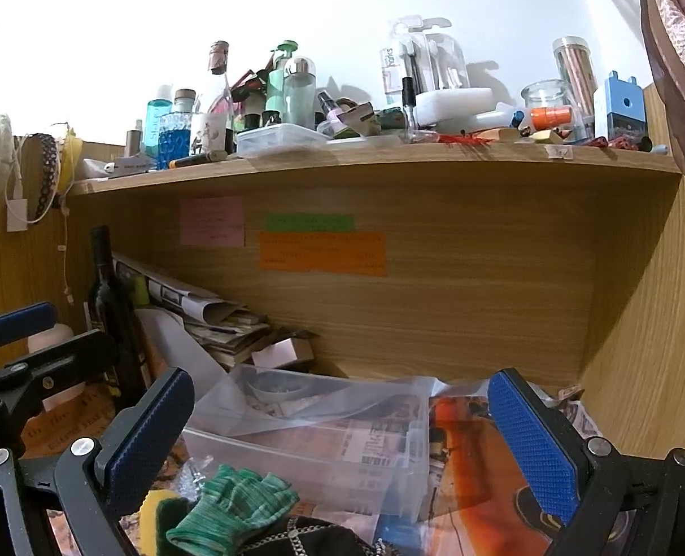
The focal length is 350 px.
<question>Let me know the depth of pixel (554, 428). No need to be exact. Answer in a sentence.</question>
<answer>Seen from the camera, pixel (554, 428) lies at a depth of 0.07 meters.</answer>
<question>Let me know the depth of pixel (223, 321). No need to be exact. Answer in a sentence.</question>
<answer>Seen from the camera, pixel (223, 321) lies at a depth of 0.51 meters.</answer>
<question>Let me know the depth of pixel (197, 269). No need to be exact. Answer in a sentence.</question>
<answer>Seen from the camera, pixel (197, 269) lies at a depth of 0.60 meters.</answer>
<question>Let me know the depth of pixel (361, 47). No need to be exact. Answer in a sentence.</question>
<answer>Seen from the camera, pixel (361, 47) lies at a depth of 0.47 meters.</answer>
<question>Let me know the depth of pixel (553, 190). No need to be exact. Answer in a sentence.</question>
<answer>Seen from the camera, pixel (553, 190) lies at a depth of 0.40 meters.</answer>
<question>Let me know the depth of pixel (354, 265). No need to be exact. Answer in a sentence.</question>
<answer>Seen from the camera, pixel (354, 265) lies at a depth of 0.52 meters.</answer>
